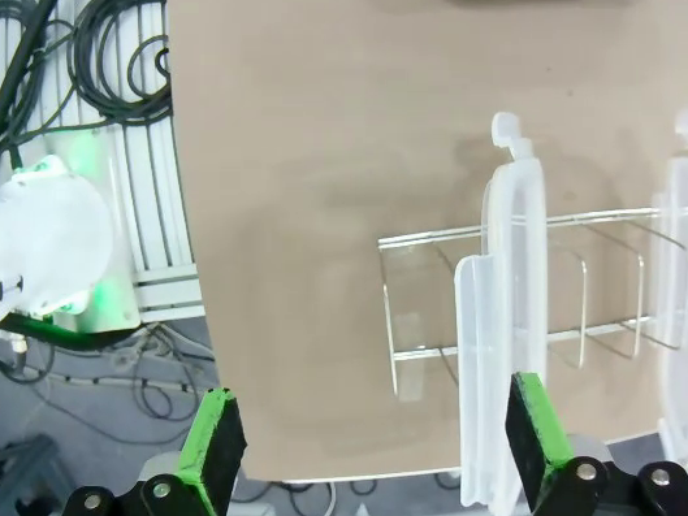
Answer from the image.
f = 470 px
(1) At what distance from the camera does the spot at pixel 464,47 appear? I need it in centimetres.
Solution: Around 31.0 centimetres
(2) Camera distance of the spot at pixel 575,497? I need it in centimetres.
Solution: Around 7.7 centimetres
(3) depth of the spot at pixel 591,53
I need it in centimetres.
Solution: Around 30.3 centimetres
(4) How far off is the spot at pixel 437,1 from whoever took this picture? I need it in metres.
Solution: Around 0.304 metres
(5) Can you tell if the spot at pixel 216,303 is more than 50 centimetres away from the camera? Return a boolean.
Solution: False
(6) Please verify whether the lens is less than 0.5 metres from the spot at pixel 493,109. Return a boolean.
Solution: True
